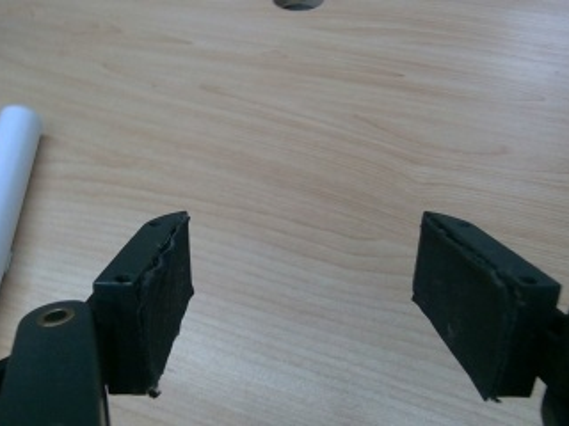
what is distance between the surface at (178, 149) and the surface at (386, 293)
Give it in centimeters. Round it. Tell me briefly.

About 15 cm, straight-line.

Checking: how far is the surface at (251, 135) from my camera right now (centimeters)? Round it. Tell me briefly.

Around 26 cm.

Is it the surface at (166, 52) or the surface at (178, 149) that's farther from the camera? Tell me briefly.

The surface at (166, 52), I'd say.

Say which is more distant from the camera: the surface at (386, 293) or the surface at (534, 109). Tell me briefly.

It's the surface at (534, 109).

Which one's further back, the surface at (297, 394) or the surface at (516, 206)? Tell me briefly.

Farther: the surface at (516, 206)

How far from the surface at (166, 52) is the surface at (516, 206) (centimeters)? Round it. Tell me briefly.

roughly 28 cm

